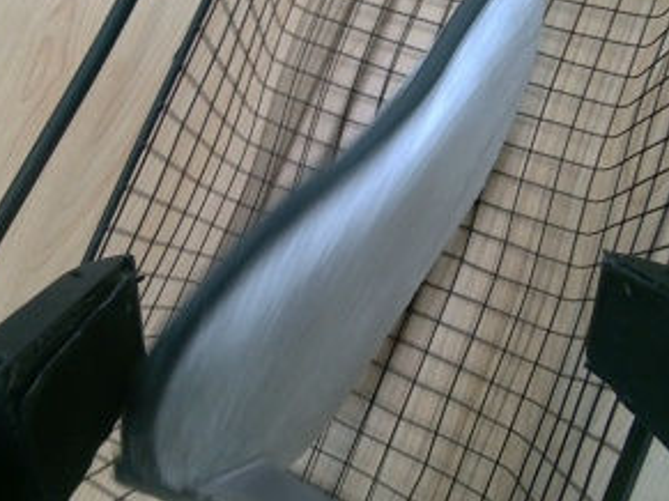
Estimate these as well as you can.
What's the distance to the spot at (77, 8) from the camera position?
245 mm.
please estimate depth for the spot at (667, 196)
192 mm.
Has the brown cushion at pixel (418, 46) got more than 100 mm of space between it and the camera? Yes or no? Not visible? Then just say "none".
none
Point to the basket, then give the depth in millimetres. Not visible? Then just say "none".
(201, 120), 224 mm
